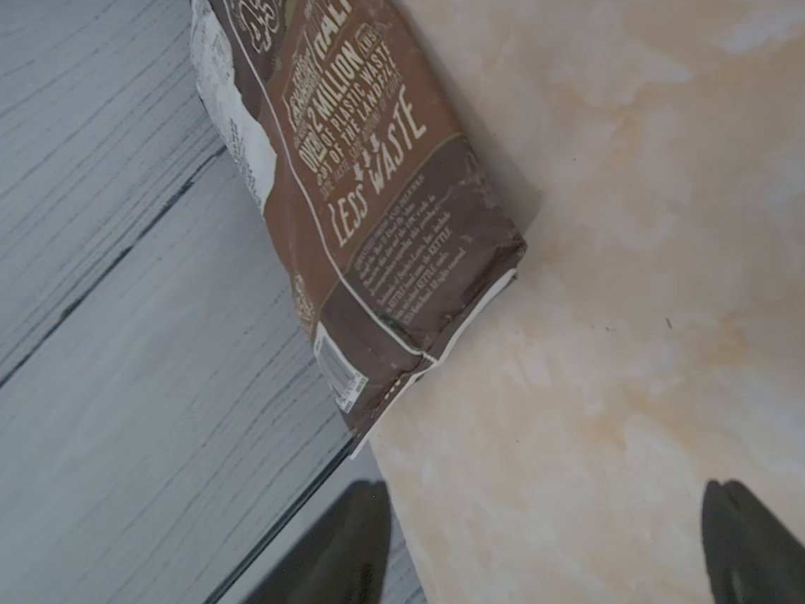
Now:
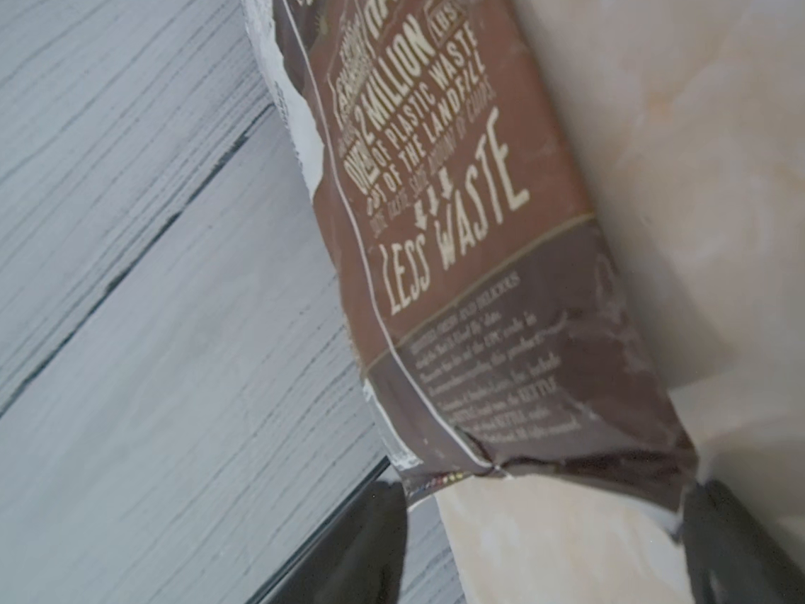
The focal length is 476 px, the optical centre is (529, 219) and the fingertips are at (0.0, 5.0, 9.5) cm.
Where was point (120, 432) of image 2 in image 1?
[73, 446]
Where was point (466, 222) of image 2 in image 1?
[390, 158]
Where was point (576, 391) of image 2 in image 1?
[460, 228]
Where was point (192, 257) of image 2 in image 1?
[142, 286]
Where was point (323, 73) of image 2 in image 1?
[278, 97]
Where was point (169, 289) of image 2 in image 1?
[121, 314]
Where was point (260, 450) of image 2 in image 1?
[210, 459]
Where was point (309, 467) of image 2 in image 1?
[257, 474]
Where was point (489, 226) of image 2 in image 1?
[404, 154]
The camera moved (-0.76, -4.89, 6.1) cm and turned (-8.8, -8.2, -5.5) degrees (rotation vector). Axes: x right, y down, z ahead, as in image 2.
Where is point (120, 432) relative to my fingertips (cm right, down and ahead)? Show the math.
Same point in image 1: (73, 446)
Lens distortion: small
Without the rotation = (73, 446) rotated by (8.8, 8.2, 5.5) degrees = (193, 308)
Parallax in y = 308 - 432 = -124 px
Pixels from centre = 308 - 219 = 89 px
Depth = (focal length · move down - pixels from centre · move ahead) / parallax = (476 · (-4.89) - 89 · 6.1) / (-124) = (-2327.64 - 542.9) / (-124) = -2870.54 / (-124) = 23.1 cm
Right of the camera ≈ -20.0 cm
Down from the camera ≈ 9.7 cm
From the fingertips = (right, down, depth) - fingertips = (-20.0, 9.7, 23.1) - (0.0, 5.0, 9.5) = (-20.0, 4.7, 13.6) cm
Between the fingers? no
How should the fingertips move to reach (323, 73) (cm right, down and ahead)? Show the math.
Same point in image 1: (278, 97)
Lens distortion: small
Without the rotation = (278, 97) rotated by (8.8, 8.2, 5.5) degrees = (364, 5)
Parallax in y = 5 - 73 = -68 px
Pixels from centre = 5 - 219 = -214 px
Depth = (focal length · move down - pixels from centre · move ahead) / parallax = (476 · (-4.89) - (-214) · 6.1) / (-68) = (-2327.64 - (-1305.4)) / (-68) = -1022.24 / (-68) = 15.0 cm
Right of the camera ≈ -6.5 cm
Down from the camera ≈ -4.3 cm
From the fingertips = (right, down, depth) - fingertips = (-6.5, -4.3, 15.0) - (0.0, 5.0, 9.5) = (-6.5, -9.3, 5.5) cm
Between the fingers? no
